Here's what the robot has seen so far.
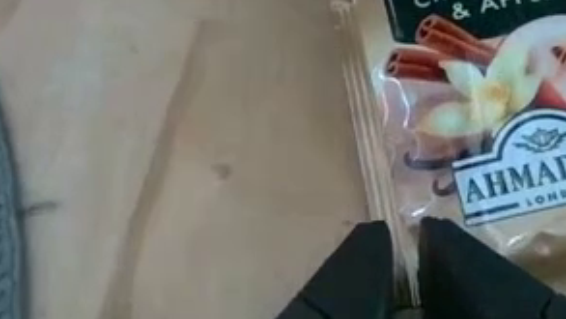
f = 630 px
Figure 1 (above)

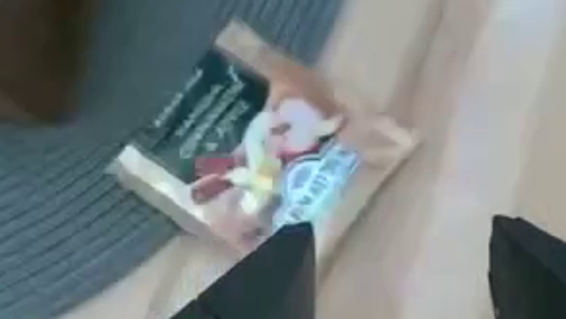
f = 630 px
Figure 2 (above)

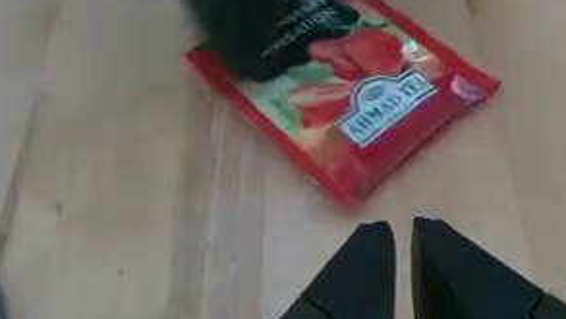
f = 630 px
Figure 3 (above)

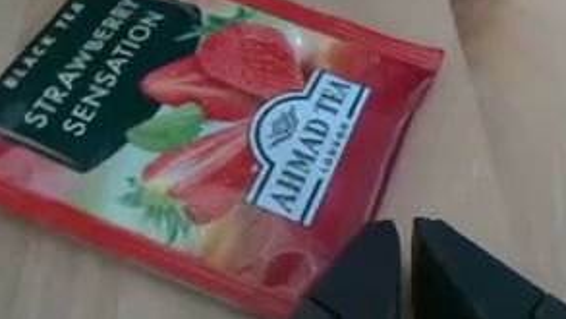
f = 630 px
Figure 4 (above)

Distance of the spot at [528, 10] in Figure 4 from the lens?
16.5 cm
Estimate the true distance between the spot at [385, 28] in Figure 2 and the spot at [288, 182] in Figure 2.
6.5 cm
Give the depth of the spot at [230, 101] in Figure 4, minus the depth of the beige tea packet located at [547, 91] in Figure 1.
3.3 cm
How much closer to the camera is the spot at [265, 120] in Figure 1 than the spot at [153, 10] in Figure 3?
10.7 cm
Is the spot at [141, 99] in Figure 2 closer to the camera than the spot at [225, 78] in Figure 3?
No
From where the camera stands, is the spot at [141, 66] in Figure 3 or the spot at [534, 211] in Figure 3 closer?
The spot at [534, 211] in Figure 3
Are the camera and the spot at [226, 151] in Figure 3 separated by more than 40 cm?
No
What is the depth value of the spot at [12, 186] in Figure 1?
11.2 cm
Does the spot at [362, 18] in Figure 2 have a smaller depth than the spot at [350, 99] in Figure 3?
No
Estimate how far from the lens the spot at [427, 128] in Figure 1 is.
10.6 cm
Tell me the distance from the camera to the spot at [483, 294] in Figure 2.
20.1 cm
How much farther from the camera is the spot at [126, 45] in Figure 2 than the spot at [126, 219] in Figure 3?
6.5 cm
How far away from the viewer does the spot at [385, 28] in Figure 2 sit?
22.2 cm
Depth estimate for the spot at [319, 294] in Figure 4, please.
7.7 cm
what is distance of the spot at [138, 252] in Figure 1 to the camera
10.3 cm
